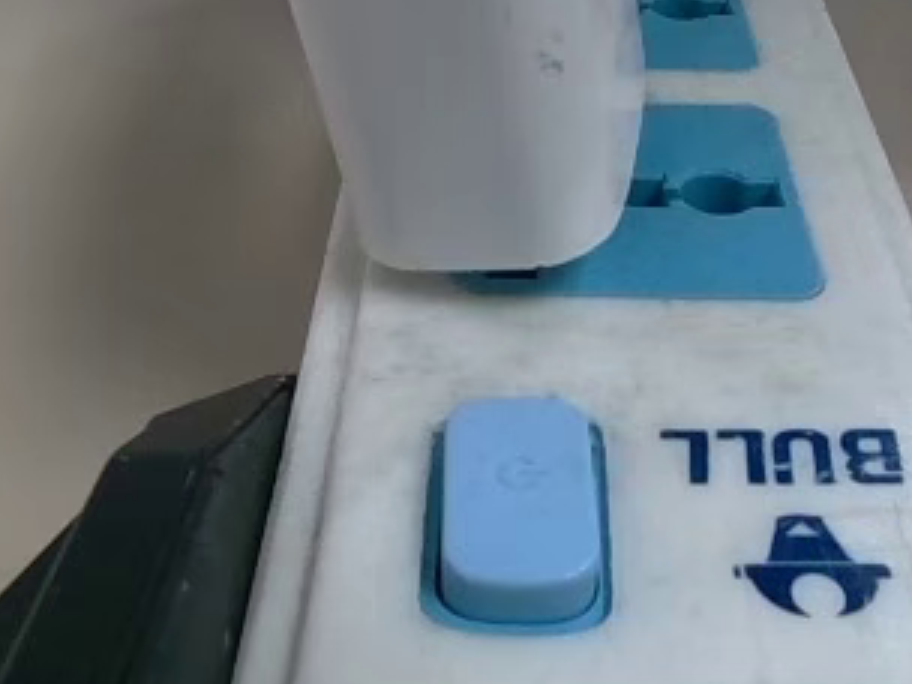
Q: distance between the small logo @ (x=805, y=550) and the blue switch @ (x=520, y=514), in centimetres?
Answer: It's about 2.0 cm.
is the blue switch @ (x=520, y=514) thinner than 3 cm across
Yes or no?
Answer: Yes.
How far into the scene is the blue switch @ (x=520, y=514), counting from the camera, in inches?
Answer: Depth: 3.2 in.
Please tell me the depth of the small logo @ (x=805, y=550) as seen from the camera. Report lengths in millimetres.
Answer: Roughly 84 mm.
